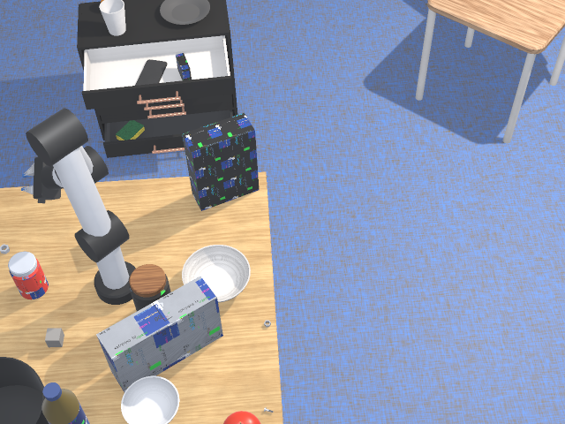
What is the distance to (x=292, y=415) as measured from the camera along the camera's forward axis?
2388mm

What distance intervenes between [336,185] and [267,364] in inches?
52.11

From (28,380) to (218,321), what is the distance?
393mm

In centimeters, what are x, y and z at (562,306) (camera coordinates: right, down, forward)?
(89.1, 29.9, 259.5)

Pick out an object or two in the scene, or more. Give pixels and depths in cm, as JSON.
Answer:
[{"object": "jar", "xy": [27, 276], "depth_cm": 171.4}, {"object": "box", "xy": [222, 161], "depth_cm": 182.1}]

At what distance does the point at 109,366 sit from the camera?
163.7 centimetres

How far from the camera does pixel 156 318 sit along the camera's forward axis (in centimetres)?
157.0

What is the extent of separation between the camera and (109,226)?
1.615 meters

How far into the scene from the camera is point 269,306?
176.0cm

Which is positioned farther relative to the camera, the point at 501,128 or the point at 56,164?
the point at 501,128

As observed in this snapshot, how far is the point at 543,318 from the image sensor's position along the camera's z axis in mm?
2569

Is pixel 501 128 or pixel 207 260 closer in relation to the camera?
pixel 207 260

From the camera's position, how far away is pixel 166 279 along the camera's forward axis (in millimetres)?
1659

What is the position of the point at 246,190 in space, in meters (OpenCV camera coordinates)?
(-0.085, -0.051, 1.937)

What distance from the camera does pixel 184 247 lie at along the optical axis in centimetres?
185.8

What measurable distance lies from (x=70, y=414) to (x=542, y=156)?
82.40 inches

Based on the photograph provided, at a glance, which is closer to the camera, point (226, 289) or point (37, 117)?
point (226, 289)

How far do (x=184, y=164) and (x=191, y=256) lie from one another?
1233mm
